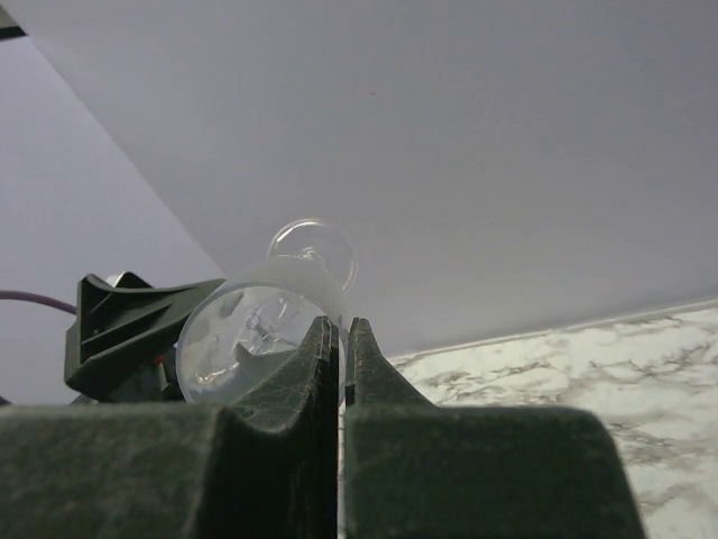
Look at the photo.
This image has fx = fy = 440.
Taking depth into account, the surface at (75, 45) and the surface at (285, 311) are 92.7 centimetres apart.
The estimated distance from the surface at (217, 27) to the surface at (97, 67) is 30.9 centimetres.
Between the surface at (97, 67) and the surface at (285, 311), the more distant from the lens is the surface at (97, 67).
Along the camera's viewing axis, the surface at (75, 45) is 81.1 centimetres out.
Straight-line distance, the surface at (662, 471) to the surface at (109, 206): 99.5 centimetres.
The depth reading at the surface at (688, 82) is 50.7 centimetres.
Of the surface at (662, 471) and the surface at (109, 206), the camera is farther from the surface at (109, 206).
